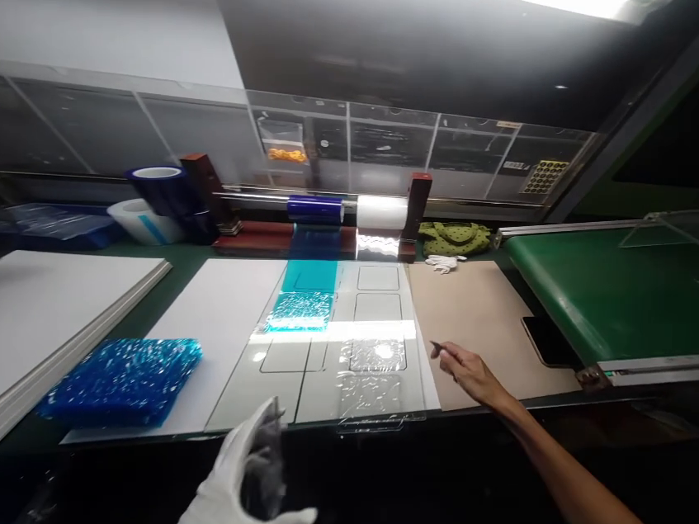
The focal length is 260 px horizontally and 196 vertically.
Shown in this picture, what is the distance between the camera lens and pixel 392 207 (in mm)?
658

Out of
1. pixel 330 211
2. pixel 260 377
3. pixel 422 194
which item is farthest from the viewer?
pixel 330 211

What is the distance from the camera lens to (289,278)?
2.375 ft

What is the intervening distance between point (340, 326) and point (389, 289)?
0.183 meters

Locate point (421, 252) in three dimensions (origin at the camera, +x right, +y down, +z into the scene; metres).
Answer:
(0.238, -0.043, 0.808)

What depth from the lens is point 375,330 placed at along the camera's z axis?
1.964 feet

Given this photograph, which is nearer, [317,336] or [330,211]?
[317,336]

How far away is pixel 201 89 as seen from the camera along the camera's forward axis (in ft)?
1.977

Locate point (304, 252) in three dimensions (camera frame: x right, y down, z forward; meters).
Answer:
(-0.114, -0.036, 0.751)

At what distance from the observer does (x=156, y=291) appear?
743 millimetres

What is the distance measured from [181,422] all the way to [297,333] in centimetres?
22.8

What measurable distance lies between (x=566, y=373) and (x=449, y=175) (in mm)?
730

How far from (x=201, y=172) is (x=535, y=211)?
0.961 metres

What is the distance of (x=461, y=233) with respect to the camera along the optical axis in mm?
816

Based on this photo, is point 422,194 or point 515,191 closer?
point 422,194

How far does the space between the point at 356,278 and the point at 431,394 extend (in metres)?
0.400

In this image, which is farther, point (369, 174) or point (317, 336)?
point (369, 174)

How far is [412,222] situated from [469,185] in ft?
0.856

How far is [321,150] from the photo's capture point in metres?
0.685

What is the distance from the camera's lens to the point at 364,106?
0.579 m

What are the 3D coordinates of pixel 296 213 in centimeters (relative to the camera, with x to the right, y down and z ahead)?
(-12.8, -16.6, 69.6)

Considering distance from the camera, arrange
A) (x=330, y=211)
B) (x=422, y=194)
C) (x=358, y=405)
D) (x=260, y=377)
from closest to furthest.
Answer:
(x=358, y=405)
(x=260, y=377)
(x=422, y=194)
(x=330, y=211)

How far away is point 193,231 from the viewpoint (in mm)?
877
